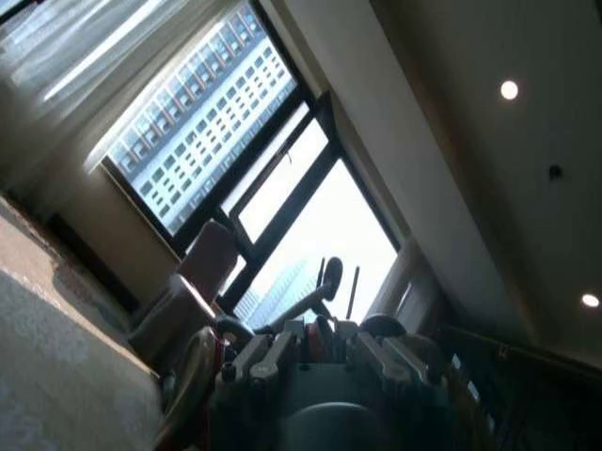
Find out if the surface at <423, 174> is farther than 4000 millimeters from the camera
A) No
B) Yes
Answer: A
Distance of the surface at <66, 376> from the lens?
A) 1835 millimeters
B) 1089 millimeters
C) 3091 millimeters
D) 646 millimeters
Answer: B
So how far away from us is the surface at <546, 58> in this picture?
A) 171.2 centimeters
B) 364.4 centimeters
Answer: A
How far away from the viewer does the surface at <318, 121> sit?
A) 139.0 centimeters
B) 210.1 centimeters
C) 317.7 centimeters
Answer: C
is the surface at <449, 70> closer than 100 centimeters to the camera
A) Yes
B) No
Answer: B
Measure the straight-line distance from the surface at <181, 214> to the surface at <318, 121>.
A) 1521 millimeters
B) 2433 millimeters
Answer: A
